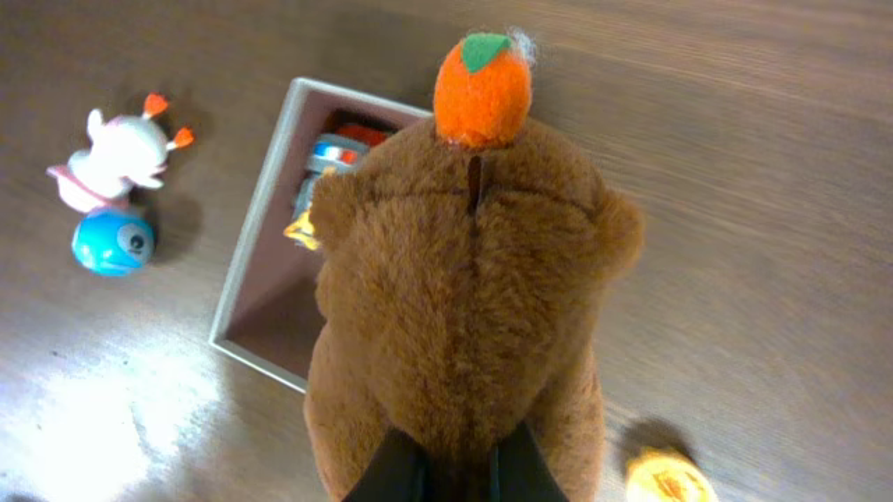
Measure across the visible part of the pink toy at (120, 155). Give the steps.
Actual size ≈ 12.8 cm
Edge pixels: (79, 211), (164, 98)
Apparent size = √((164 - 79)² + (211 - 98)²) = 141 px
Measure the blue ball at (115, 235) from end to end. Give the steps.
Actual size ≈ 5.9 cm
Edge pixels: (97, 273), (128, 212)
Apparent size = √((128 - 97)² + (273 - 212)²) = 68 px
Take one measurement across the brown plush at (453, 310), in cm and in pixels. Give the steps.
Actual size ≈ 5.3 cm
Edge pixels: (319, 306), (597, 316)
Apparent size = √((597 - 319)² + (316 - 306)²) = 278 px
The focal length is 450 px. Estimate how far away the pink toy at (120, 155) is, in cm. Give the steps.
Depth = focal length · actual size / apparent size = 450 · 12.8 / 141 = 40.9 cm
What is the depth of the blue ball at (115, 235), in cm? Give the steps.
Depth = focal length · actual size / apparent size = 450 · 5.9 / 68 = 39.0 cm
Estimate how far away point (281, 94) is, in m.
0.414
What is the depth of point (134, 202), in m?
0.447
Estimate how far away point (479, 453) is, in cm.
7.0
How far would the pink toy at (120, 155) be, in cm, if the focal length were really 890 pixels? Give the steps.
Depth = focal length · actual size / apparent size = 890 · 12.8 / 141 = 80.8 cm
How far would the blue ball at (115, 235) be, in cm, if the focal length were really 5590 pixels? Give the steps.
Depth = focal length · actual size / apparent size = 5590 · 5.9 / 68 = 485.0 cm
